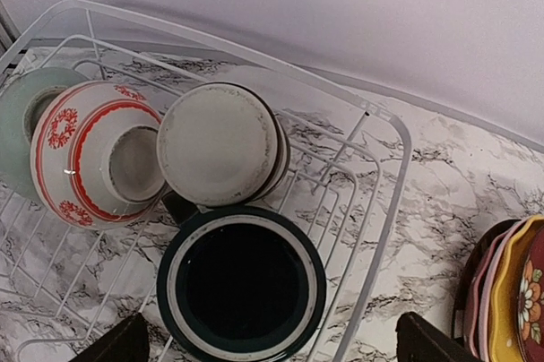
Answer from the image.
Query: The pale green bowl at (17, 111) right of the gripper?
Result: no
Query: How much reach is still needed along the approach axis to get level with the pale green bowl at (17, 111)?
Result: ~101 mm
